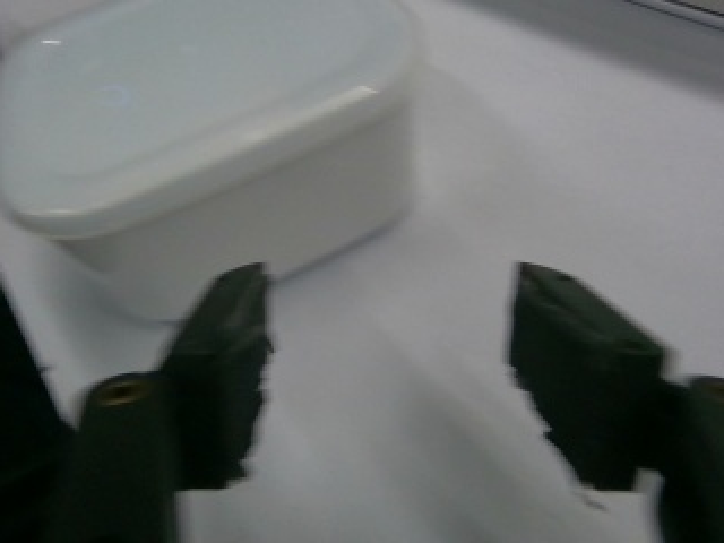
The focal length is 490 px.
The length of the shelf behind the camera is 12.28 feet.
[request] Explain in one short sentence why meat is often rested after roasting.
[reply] Resting helps the meat keep its juices when it is cut.
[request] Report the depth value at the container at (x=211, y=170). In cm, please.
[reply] 14.2 centimeters
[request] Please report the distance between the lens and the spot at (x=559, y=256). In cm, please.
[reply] 17.2 centimeters
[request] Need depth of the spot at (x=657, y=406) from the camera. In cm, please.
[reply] 7.0 centimeters
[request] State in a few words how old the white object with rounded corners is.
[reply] Can't tell from the photo.
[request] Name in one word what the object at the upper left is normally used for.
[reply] Storage
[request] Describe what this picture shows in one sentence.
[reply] A blurry view of two dark gripper fingers above a white surface, with a white lidded container with rounded corners at the upper left.
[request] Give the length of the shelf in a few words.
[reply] 12.28 feet
